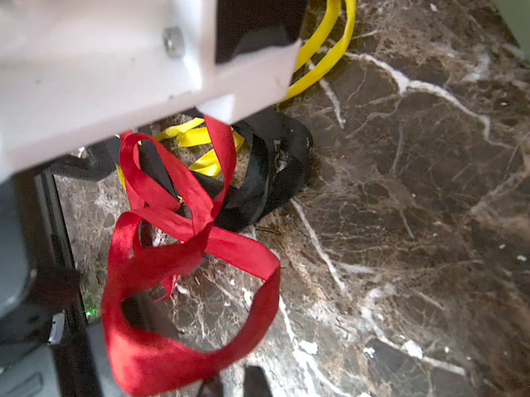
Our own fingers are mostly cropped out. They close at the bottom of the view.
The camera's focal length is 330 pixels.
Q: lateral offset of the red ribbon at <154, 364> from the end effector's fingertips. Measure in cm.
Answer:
Left by 1.8 cm.
